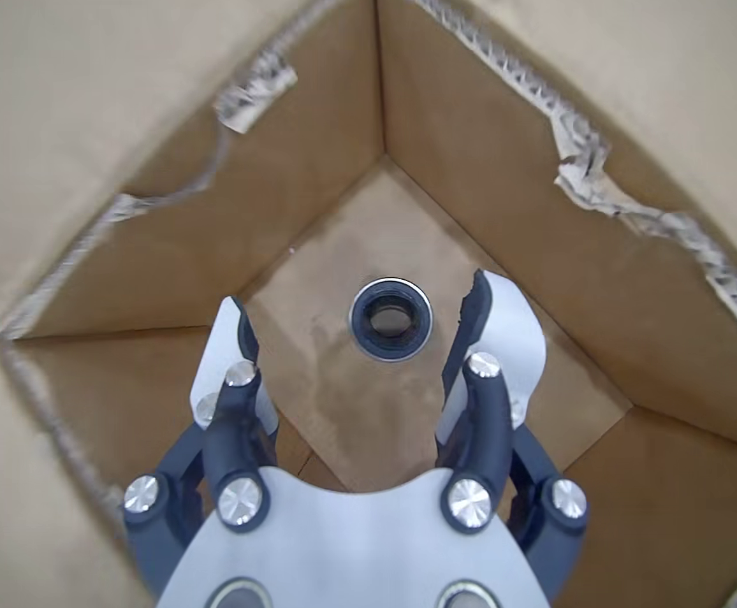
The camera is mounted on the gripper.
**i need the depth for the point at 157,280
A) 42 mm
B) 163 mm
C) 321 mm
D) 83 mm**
B

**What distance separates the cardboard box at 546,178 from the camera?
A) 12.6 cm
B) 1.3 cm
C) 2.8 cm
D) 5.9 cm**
A

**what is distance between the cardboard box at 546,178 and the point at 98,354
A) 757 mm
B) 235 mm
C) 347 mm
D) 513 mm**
B

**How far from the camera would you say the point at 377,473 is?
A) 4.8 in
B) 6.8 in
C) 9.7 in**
C

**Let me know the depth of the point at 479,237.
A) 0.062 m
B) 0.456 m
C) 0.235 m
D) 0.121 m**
C

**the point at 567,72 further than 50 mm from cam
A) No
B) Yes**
B

